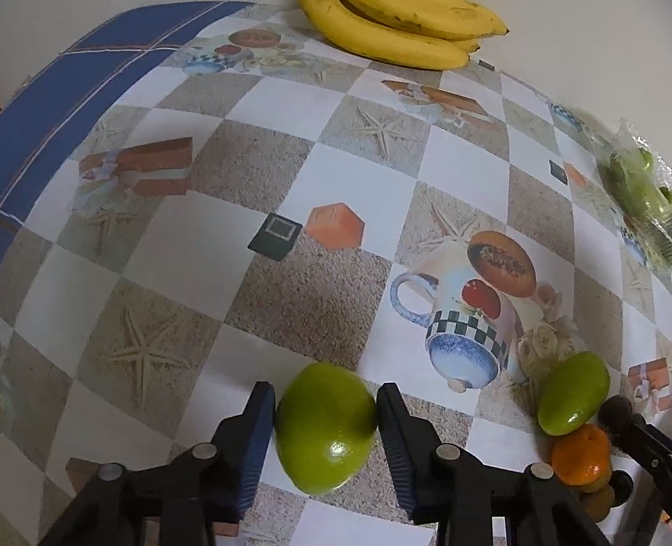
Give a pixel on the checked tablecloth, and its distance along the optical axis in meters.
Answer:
[316,197], 0.176 meters

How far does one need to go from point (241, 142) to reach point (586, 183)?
30.3cm

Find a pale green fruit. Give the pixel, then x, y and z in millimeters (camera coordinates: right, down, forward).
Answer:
[324, 434], at (-3, 55, 100)

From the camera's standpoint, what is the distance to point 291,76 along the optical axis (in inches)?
8.78

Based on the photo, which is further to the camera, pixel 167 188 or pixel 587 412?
pixel 167 188

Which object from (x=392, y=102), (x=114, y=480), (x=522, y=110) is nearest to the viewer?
(x=114, y=480)

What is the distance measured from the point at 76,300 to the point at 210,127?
0.138 metres

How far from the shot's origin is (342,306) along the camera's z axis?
0.155 m

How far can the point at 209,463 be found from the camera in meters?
0.066

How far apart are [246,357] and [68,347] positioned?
0.103 metres

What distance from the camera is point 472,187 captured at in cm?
19.7

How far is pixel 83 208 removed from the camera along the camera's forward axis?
0.517 ft

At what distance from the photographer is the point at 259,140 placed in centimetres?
19.0

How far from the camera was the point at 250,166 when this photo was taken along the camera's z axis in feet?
0.591

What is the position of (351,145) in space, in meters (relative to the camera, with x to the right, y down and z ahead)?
(0.010, -0.082, 0.196)

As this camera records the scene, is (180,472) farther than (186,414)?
No

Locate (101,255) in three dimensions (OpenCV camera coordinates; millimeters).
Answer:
(-132, -14, 148)

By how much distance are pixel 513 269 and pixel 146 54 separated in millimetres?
381

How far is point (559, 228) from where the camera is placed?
19.9 cm
